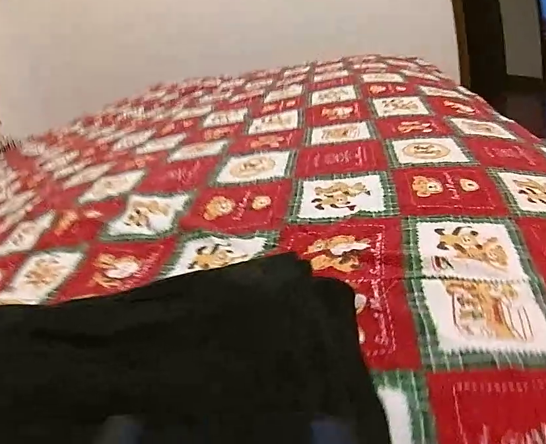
Q1. Could you estimate how far pixel (513, 381) is from the camera? No need to be exact. Reply in plain English.
A1. Somewhere near 0.16 meters.

Q2. Pixel (459, 177) and pixel (509, 93): which of them is farther from the lens? Reply in plain English.
A2. The farther one is pixel (509, 93).

Q3. What's the extra depth of pixel (511, 233) beyond pixel (101, 360)? No need to be exact. Reply in plain English.
A3. Estimated 0.09 meters.

Q4. Pixel (537, 337) or pixel (545, 419): which one is farther away from the camera? Reply in plain English.
A4. Pixel (537, 337) is further.

Q5. Q: distance between pixel (101, 360) and pixel (459, 177)? No need to be exact. Reply in plain English.
A5. Looks like 0.34 meters.

